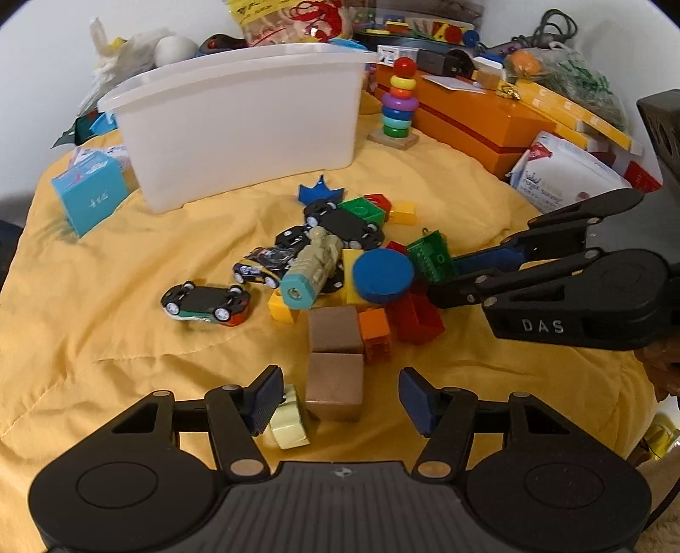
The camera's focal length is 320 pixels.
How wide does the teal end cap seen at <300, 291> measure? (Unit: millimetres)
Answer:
Around 21mm across.
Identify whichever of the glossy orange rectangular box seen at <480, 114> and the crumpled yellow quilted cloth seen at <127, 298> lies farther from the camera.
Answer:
The glossy orange rectangular box, it's more distant.
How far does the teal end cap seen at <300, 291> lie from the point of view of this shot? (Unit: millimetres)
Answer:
Around 182mm.
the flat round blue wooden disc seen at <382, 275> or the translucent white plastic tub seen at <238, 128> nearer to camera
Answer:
Looks like the flat round blue wooden disc.
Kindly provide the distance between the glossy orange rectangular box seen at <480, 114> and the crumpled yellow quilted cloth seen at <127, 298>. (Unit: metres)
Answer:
0.449m or so.
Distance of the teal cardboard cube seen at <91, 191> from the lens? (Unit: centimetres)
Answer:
Somewhere near 25.7cm.
